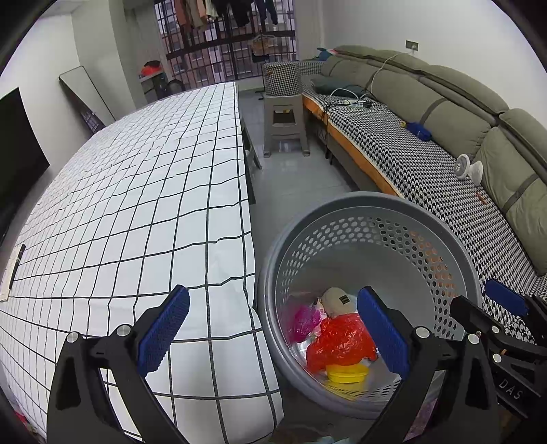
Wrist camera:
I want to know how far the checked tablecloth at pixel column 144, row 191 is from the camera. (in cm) Its depth is about 27.1 centimetres.
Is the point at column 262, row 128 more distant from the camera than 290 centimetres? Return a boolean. false
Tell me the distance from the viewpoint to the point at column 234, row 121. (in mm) That's 397 millimetres.
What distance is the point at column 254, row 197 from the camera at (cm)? Somewhere near 134.1 centimetres.
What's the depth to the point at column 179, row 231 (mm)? It's 211 millimetres away.
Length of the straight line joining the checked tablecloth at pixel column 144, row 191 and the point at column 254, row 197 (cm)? 108.3 centimetres or so.
